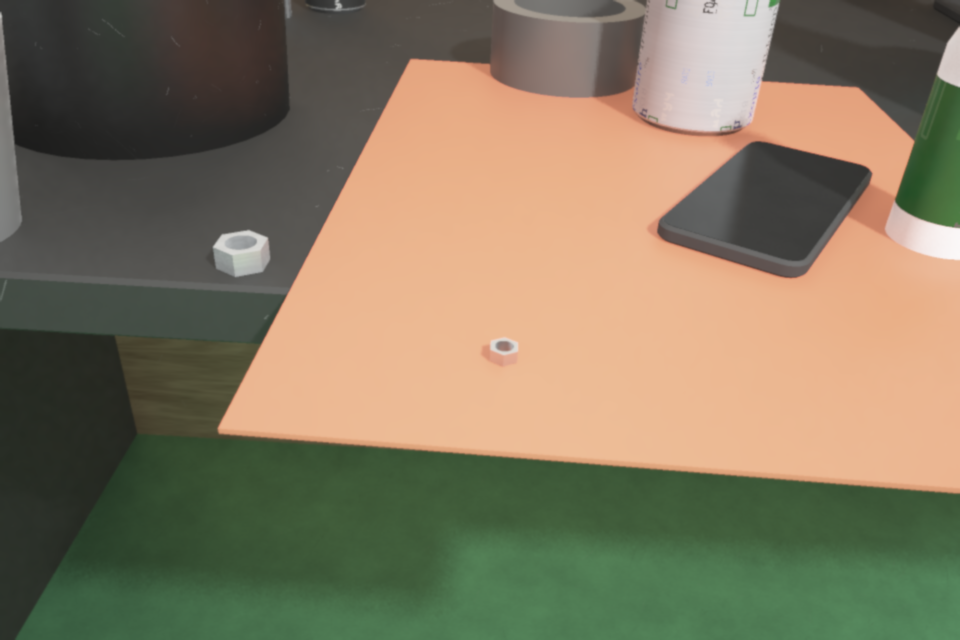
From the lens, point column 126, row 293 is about 0.333 m away.
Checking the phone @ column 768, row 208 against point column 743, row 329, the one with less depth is point column 743, row 329.
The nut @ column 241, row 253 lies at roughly 0.332 m from the camera.
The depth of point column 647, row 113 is 0.502 m.
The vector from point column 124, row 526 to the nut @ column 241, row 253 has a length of 0.935 m.
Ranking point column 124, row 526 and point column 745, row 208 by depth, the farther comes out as point column 124, row 526.
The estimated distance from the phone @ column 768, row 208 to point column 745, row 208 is 0.011 m.
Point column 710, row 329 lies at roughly 0.315 m from the camera.
